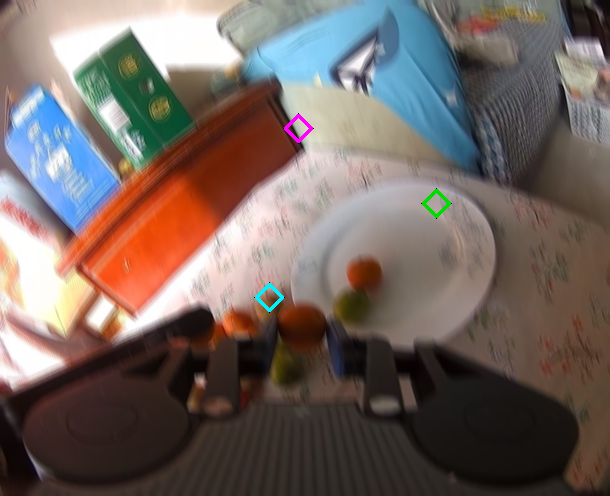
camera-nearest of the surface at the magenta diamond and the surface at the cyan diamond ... the surface at the cyan diamond
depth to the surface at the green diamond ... 271 millimetres
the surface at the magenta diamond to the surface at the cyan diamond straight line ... 354 millimetres
